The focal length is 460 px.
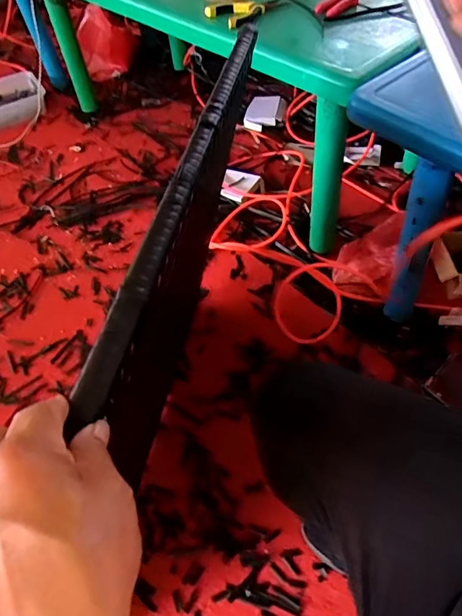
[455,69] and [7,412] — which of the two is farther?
[7,412]

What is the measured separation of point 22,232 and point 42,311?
1.007 ft

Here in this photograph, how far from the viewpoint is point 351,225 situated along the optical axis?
116.8 cm

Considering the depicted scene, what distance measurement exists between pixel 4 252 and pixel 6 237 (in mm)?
61

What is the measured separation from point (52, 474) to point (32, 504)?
1.2cm

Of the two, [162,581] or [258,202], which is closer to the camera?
[162,581]

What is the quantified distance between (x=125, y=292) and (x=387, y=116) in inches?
18.84

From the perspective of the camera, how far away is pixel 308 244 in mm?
1136

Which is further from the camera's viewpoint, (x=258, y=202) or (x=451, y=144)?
(x=258, y=202)

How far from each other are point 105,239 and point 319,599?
3.150ft

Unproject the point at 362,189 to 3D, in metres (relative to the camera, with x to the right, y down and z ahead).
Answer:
(0.379, -0.342, 1.276)

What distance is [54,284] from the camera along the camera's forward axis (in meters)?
1.159

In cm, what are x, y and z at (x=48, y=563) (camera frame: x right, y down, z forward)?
(-6.1, 8.6, 16.5)

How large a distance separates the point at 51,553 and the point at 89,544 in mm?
13

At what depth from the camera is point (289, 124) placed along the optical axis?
1.510 meters

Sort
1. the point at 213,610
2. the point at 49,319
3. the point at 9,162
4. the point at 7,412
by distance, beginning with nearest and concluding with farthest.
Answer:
the point at 213,610 < the point at 7,412 < the point at 49,319 < the point at 9,162

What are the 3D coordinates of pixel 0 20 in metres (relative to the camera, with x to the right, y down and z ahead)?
(-1.091, -1.366, 2.168)

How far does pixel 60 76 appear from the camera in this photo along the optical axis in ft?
5.634

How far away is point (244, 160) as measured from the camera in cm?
142.0

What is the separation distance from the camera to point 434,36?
0.390 metres

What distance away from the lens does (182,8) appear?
1.217 meters

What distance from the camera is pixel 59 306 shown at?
3.631 feet

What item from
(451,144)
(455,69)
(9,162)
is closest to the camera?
(455,69)
